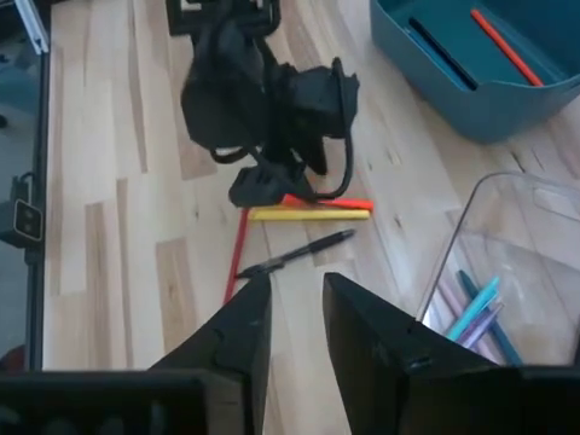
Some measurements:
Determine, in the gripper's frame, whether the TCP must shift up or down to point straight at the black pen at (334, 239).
down

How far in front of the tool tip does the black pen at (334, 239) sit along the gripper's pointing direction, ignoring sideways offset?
roughly 304 millimetres

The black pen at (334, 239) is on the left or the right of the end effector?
right

